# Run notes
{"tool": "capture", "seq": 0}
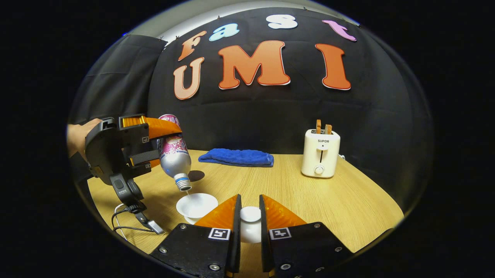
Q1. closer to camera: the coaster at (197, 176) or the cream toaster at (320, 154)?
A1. the cream toaster

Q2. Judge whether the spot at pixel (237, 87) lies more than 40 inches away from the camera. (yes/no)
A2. no

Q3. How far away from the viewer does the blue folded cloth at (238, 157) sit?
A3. approx. 22.0 inches

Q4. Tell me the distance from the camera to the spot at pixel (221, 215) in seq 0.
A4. approx. 3.9 inches

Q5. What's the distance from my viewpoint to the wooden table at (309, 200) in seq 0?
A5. approx. 9.9 inches

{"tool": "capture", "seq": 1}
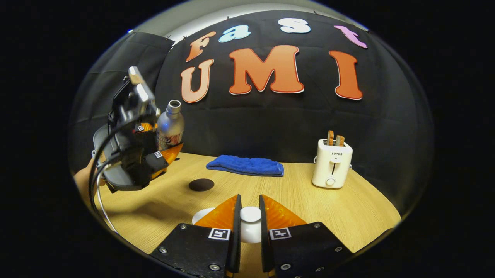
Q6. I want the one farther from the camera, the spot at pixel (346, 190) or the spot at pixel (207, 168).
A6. the spot at pixel (207, 168)

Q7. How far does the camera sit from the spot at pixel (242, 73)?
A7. approx. 21.5 inches

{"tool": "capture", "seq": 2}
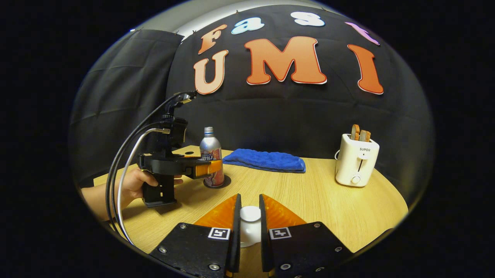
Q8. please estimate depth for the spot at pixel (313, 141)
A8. approx. 20.3 inches

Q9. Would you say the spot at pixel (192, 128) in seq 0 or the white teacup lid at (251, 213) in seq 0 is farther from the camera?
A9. the spot at pixel (192, 128) in seq 0

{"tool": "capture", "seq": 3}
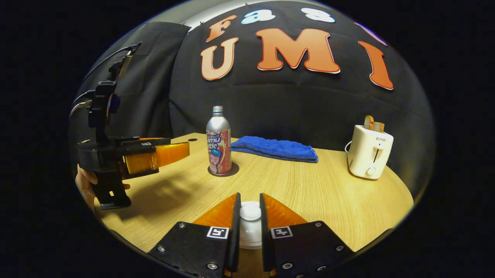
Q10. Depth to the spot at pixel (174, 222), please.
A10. approx. 5.8 inches

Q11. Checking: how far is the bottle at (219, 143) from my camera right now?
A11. approx. 11.7 inches

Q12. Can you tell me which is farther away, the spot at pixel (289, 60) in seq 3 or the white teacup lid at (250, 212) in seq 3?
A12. the spot at pixel (289, 60) in seq 3

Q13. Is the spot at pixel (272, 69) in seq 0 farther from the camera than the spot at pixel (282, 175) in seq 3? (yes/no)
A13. yes

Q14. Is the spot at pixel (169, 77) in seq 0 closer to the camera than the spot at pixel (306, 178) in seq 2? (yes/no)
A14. no

